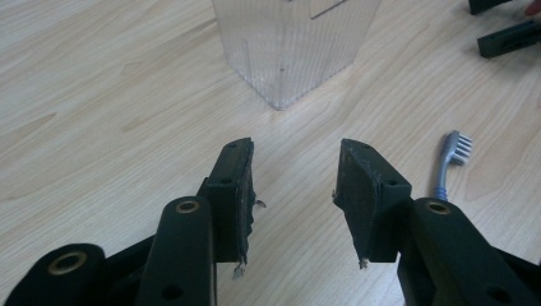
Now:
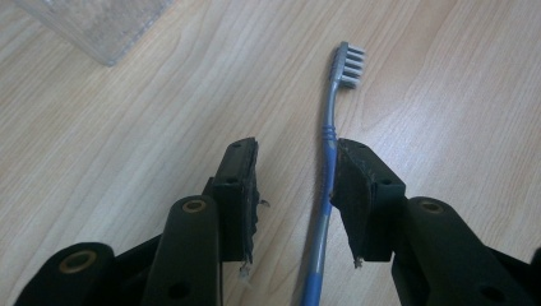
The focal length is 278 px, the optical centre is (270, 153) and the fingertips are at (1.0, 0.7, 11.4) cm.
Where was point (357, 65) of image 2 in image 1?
[466, 149]
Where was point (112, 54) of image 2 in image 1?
[281, 103]
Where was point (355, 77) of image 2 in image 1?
[464, 156]
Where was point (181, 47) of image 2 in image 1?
[330, 109]
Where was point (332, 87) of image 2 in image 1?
[445, 159]
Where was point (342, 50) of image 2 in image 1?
[454, 135]
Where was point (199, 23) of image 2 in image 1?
[345, 97]
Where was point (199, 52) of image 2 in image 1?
[342, 115]
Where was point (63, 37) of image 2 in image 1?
[250, 86]
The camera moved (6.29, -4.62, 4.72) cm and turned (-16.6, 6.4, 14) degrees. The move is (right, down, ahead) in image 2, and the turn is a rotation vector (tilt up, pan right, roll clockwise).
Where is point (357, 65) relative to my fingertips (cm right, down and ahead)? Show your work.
In image 1: (466, 149)
Lens distortion: small
Corrected for the turn = (466, 149) rotated by (16.6, -6.4, -14) degrees = (418, 25)
Shift in x = 418 - 357 = 61 px
Pixels from centre = 418 - 270 = 148 px
Depth = (focal length * move right - pixels from centre * move ahead) / shift = (278 * 6.29 - 148 * 4.72) / 61 = (1748.62 - 698.56) / 61 = 1050.06 / 61 = 17.2 cm
Right of the camera = (x - centre x) * depth / focal length = (357 - 270) * 17.2 / 278 = 5.4 cm
Down from the camera = (y - centre y) * depth / focal length = (65 - 153) * 17.2 / 278 = -5.4 cm
From the fingertips = (right, down, depth) - fingertips = (5.4, -5.4, 17.2) - (1.0, 0.7, 11.4) = (4.4, -6.1, 5.8) cm
Between the fingers? no
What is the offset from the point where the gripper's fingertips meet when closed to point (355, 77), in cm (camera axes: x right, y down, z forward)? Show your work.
In image 1: (464, 156)
Lens distortion: small
Corrected for the turn = (464, 156) rotated by (16.6, -6.4, -14) degrees = (417, 33)
Shift in x = 417 - 355 = 62 px
Pixels from centre = 417 - 270 = 147 px
Depth = (focal length * move right - pixels from centre * move ahead) / shift = (278 * 6.29 - 147 * 4.72) / 62 = (1748.62 - 693.84) / 62 = 1054.78 / 62 = 17.0 cm
Right of the camera = (x - centre x) * depth / focal length = (355 - 270) * 17.0 / 278 = 5.2 cm
Down from the camera = (y - centre y) * depth / focal length = (77 - 153) * 17.0 / 278 = -4.6 cm
From the fingertips = (right, down, depth) - fingertips = (5.2, -4.6, 17.0) - (1.0, 0.7, 11.4) = (4.2, -5.3, 5.6) cm
Between the fingers? no
